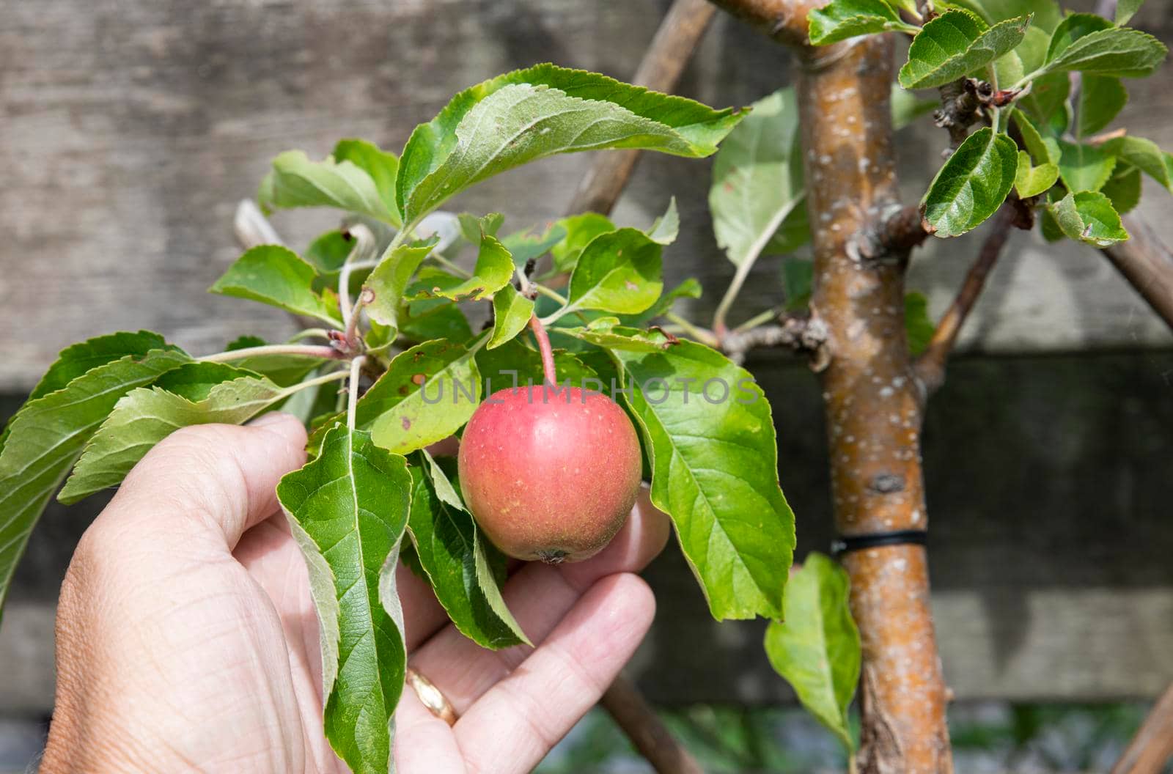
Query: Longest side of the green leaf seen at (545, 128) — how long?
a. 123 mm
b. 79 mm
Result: b
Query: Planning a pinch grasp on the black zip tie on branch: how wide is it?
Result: 4 mm.
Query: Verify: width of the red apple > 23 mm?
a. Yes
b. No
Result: a
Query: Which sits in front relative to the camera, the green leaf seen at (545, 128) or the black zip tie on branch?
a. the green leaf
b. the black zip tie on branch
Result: a
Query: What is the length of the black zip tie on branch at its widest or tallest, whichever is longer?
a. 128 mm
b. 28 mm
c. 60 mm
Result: b
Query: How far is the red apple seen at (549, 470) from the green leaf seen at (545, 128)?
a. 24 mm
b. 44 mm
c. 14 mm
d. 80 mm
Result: d
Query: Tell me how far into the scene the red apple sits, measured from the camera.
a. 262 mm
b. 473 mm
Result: a
